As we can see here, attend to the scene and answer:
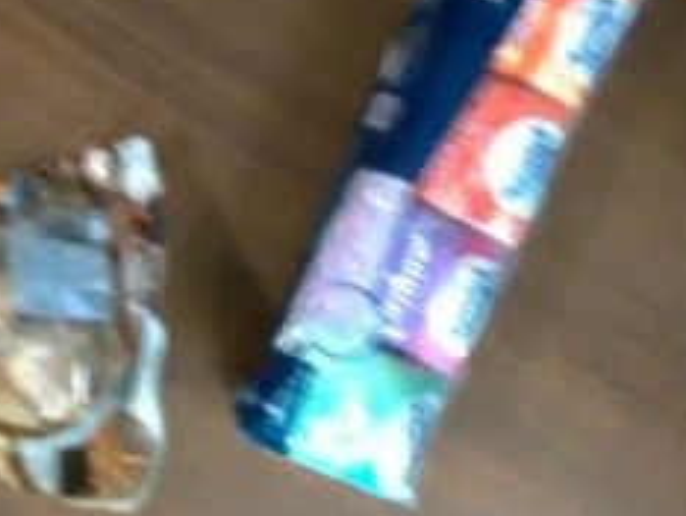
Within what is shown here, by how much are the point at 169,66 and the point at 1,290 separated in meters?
0.116

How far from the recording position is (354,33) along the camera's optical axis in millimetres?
401

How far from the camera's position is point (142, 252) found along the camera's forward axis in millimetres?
374

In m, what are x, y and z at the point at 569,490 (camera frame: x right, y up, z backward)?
(0.098, -0.102, -0.436)

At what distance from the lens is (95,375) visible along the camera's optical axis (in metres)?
0.348

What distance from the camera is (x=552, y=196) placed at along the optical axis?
422 mm

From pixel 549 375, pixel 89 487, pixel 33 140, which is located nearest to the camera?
pixel 89 487

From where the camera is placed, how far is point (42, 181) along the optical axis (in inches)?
15.05

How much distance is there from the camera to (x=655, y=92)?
0.426 m

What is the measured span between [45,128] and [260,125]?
0.089 m

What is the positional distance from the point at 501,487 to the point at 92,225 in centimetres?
21.0

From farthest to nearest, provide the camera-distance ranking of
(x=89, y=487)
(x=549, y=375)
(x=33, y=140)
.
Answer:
(x=549, y=375), (x=33, y=140), (x=89, y=487)

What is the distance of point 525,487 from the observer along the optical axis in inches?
17.03

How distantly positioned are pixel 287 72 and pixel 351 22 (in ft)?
0.113

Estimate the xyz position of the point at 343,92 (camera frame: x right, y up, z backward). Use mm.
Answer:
(-1, 69, -403)

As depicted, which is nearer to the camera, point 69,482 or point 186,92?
point 69,482

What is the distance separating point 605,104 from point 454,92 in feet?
0.334

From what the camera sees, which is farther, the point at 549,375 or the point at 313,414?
the point at 549,375

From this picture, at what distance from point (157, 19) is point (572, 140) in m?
0.184

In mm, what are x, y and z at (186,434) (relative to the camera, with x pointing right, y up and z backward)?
(-67, -75, -405)

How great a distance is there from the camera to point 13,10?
37.6cm

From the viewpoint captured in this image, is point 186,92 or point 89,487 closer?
point 89,487

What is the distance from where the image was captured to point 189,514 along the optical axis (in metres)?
0.409
